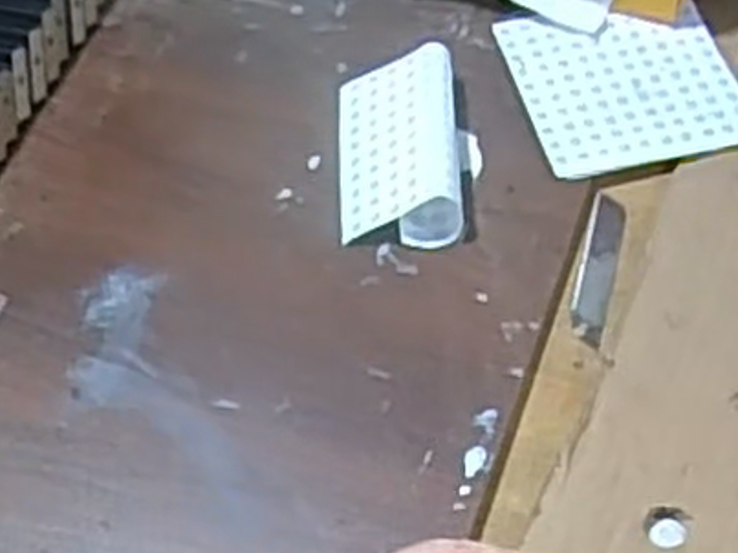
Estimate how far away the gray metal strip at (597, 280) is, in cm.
66.3
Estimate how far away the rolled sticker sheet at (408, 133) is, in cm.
67.4
